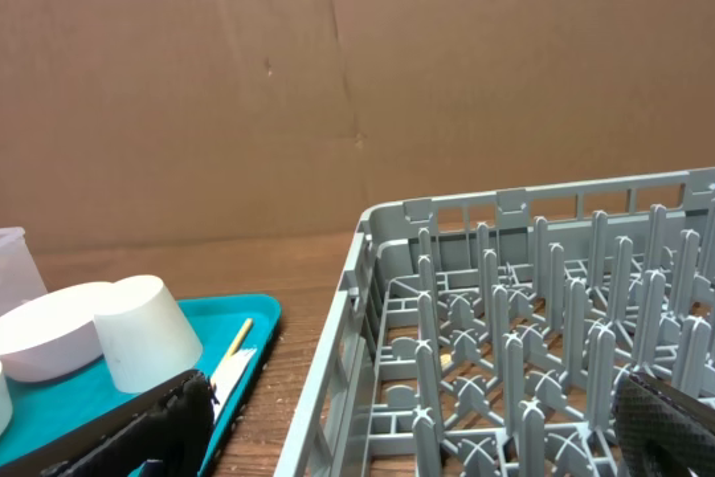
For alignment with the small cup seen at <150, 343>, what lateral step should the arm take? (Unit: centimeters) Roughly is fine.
left 23

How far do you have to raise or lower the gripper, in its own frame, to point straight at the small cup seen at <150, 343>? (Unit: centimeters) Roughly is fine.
down 17

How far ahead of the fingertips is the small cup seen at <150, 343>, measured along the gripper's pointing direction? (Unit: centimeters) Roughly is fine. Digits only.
22

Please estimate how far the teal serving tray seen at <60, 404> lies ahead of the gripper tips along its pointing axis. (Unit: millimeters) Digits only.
207

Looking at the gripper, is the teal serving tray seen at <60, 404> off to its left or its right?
left

